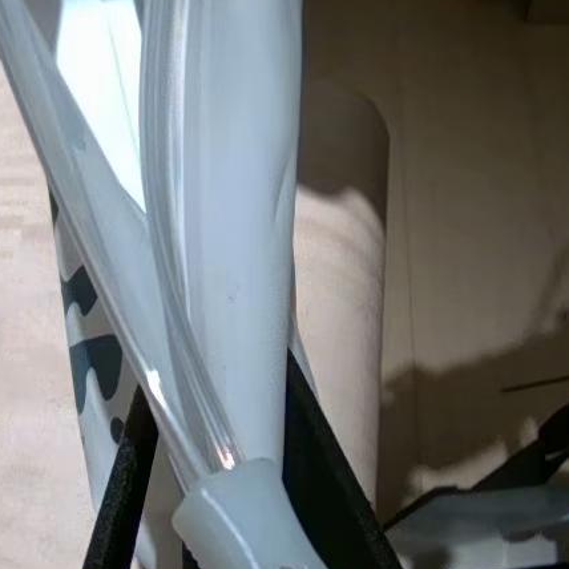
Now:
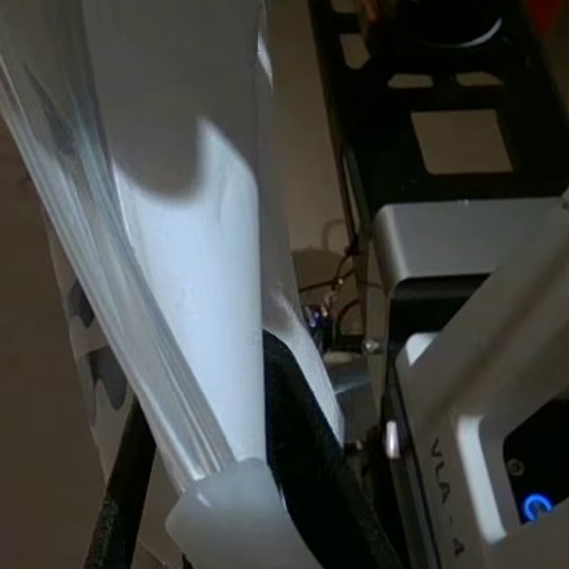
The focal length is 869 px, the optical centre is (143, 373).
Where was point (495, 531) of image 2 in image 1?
out of view
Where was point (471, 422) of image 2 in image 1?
out of view
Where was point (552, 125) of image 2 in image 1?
out of view
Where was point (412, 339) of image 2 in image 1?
out of view
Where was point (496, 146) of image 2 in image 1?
out of view
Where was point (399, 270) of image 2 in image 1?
out of view
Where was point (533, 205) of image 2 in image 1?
out of view
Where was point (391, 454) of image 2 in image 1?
out of view
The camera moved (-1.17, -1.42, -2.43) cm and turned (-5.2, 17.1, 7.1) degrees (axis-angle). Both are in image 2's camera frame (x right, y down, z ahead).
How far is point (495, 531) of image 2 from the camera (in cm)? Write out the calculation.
In image 1: out of view, so can't triangulate
Depth ≈ 39.8 cm
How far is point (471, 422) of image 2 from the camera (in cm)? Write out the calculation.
In image 1: out of view, so can't triangulate
Depth ≈ 41.6 cm
